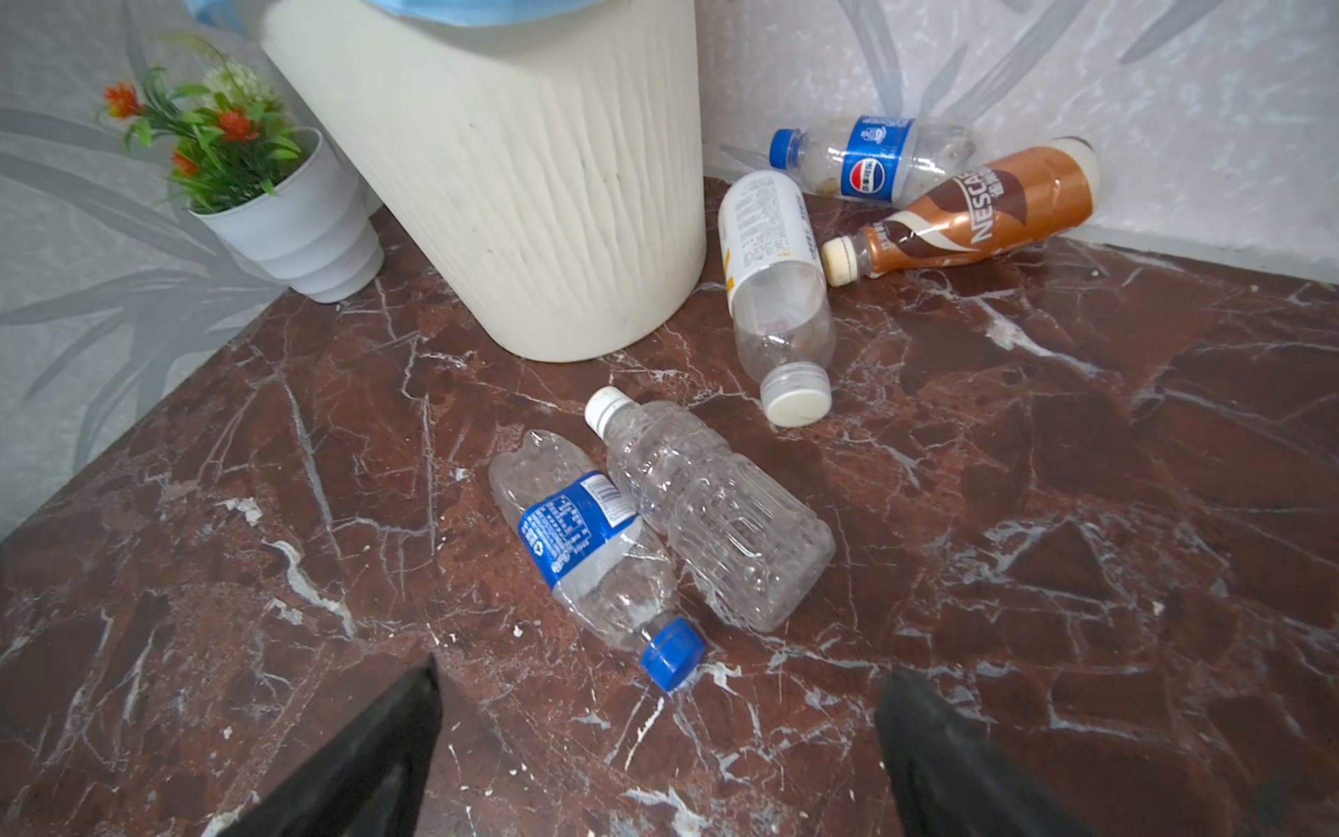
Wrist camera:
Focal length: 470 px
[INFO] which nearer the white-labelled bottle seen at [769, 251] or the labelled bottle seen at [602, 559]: The labelled bottle.
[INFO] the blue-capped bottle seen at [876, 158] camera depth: 37.0 cm.
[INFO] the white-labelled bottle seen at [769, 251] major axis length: 18.3 cm.
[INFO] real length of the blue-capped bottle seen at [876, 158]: 15.5 cm.
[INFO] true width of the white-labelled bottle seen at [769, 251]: 6.2 cm.
